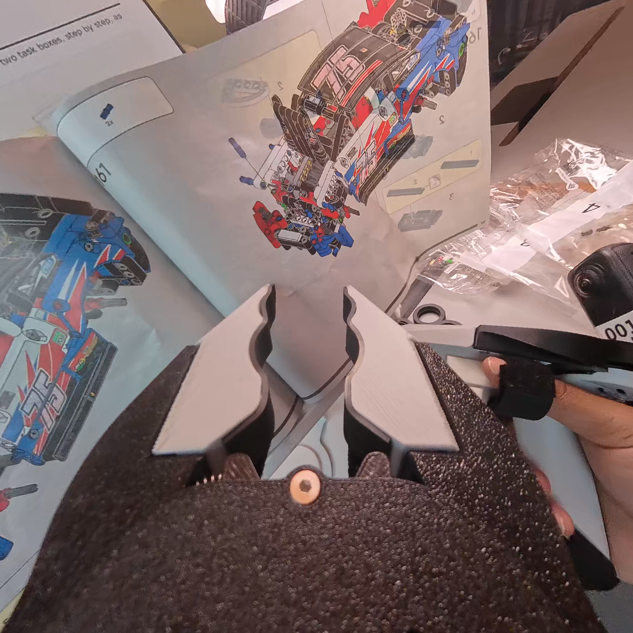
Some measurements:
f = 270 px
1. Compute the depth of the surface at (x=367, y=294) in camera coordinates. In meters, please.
About 0.190 m.
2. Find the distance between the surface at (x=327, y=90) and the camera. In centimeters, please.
About 16.5 cm.
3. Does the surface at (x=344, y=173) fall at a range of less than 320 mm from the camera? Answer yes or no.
Yes.
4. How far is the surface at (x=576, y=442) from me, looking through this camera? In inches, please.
About 9.5 in.
